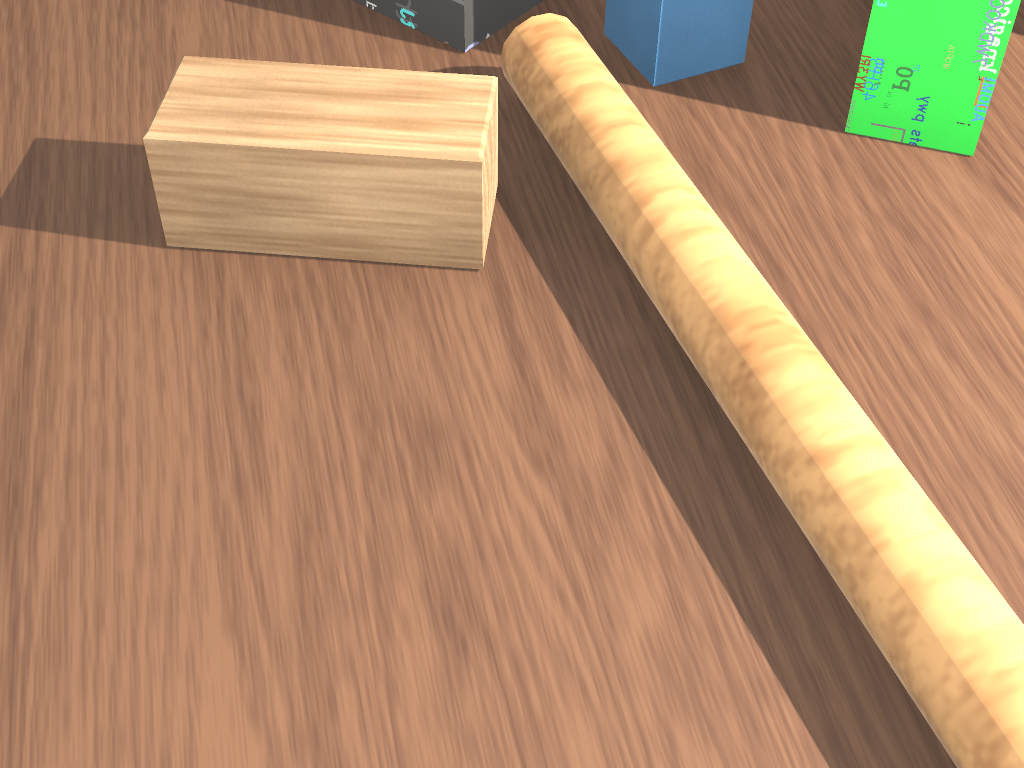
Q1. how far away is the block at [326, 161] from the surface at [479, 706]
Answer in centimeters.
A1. 13.9 cm

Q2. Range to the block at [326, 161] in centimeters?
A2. 33.5 cm

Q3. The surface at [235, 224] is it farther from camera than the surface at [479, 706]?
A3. yes

